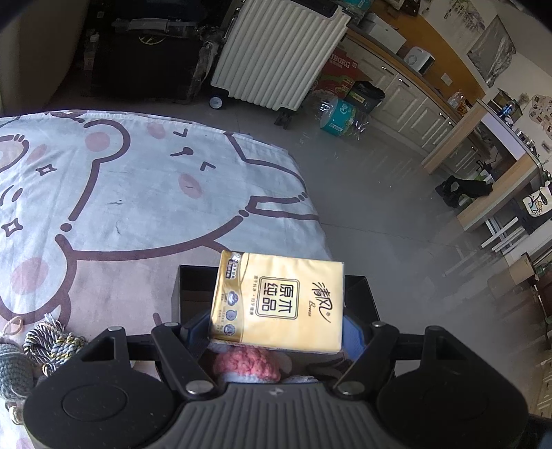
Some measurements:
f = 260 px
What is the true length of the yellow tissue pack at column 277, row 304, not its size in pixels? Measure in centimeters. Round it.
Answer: The longest side of the yellow tissue pack at column 277, row 304 is approximately 6 cm.
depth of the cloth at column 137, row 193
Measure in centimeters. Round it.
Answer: From where the picture was taken, the cloth at column 137, row 193 is about 28 cm away.
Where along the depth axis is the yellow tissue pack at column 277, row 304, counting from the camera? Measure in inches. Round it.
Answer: The distance between the lens and the yellow tissue pack at column 277, row 304 is 5 in.
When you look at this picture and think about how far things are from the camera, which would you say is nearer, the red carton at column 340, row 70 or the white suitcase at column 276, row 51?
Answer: Of the red carton at column 340, row 70 and the white suitcase at column 276, row 51, the lower depth value goes to the white suitcase.
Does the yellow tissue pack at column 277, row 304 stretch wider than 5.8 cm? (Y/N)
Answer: N
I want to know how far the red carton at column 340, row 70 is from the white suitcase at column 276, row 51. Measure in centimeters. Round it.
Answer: The direct distance between the red carton at column 340, row 70 and the white suitcase at column 276, row 51 works out to 50 cm.
